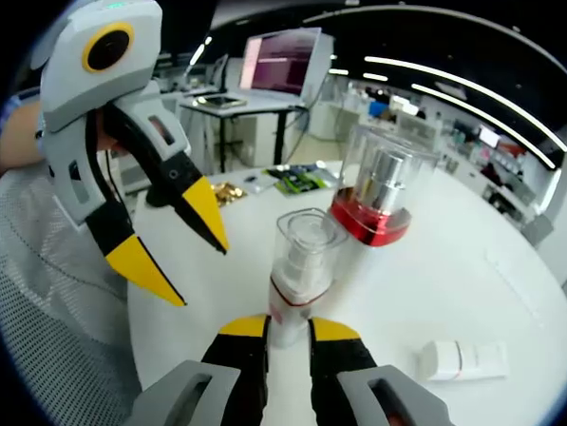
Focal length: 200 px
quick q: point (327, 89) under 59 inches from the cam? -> nope
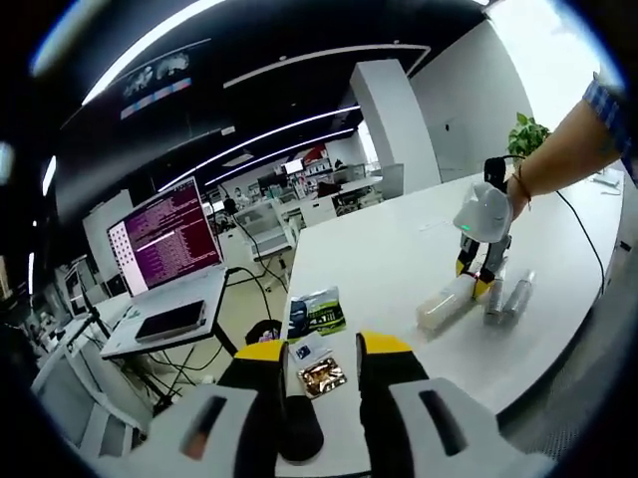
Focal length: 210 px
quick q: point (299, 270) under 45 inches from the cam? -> yep
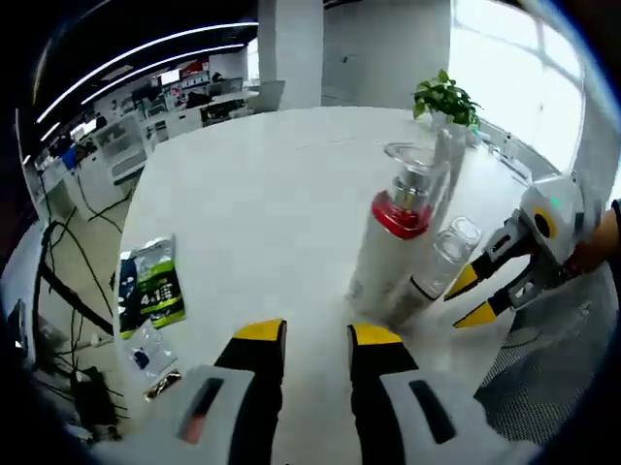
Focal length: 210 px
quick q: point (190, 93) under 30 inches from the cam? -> nope
